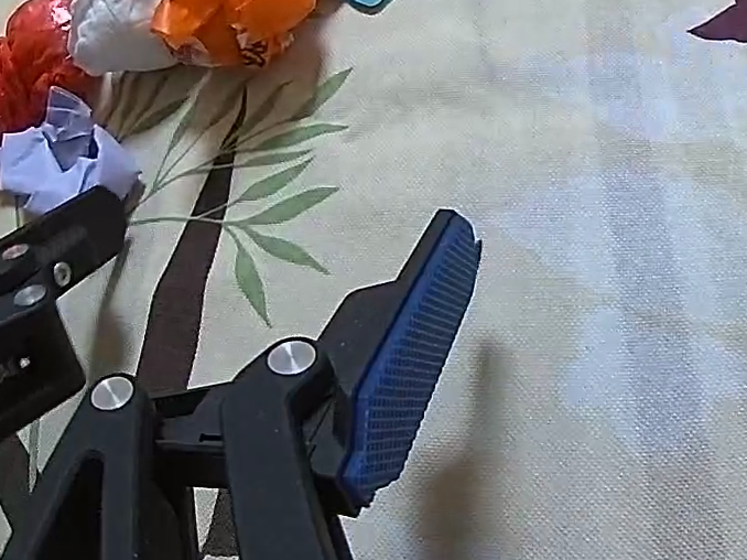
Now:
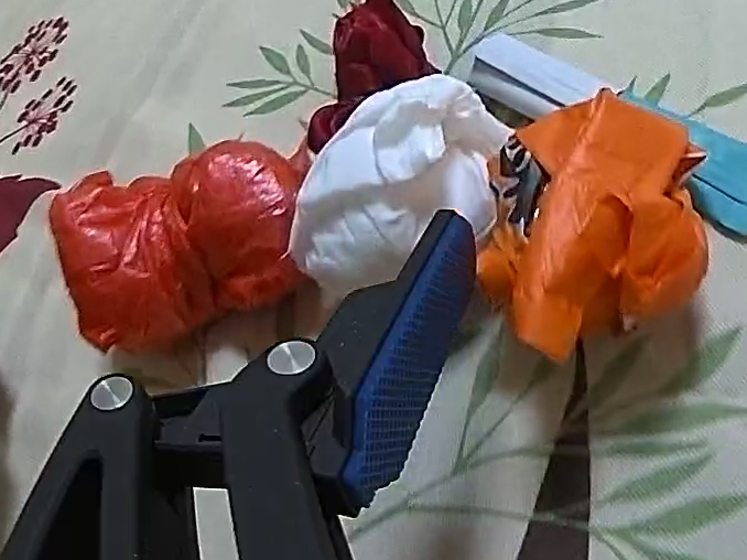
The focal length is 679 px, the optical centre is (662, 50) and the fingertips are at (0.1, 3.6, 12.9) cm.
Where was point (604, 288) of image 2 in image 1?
[218, 9]
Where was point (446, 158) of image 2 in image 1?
out of view
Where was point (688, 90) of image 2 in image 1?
out of view
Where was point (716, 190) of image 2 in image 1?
out of view
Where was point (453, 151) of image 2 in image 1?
out of view
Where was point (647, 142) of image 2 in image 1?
out of view
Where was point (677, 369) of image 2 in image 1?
[303, 102]
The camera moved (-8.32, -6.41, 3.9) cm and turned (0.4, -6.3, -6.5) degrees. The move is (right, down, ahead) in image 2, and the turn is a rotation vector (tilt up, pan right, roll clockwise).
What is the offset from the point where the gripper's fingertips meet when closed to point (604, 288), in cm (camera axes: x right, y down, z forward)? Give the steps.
In image 1: (218, 9)
Lens distortion: too large to triangulate
Depth by eye ≈ 11.4 cm
Right of the camera ≈ -1.0 cm
Down from the camera ≈ 4.2 cm
From the fingertips = (right, down, depth) − fingertips = (-1.0, 4.2, 11.4) − (0.1, 3.6, 12.9) = (-1.1, 0.6, -1.5) cm
Between the fingers? yes
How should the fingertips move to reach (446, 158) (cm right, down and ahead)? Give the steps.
In image 1: out of view, so can't triangulate
Depth by eye ≈ 13.5 cm
Right of the camera ≈ -4.5 cm
Down from the camera ≈ 2.2 cm
From the fingertips = (right, down, depth) − fingertips = (-4.5, 2.2, 13.5) − (0.1, 3.6, 12.9) = (-4.6, -1.4, 0.6) cm
Between the fingers? maybe
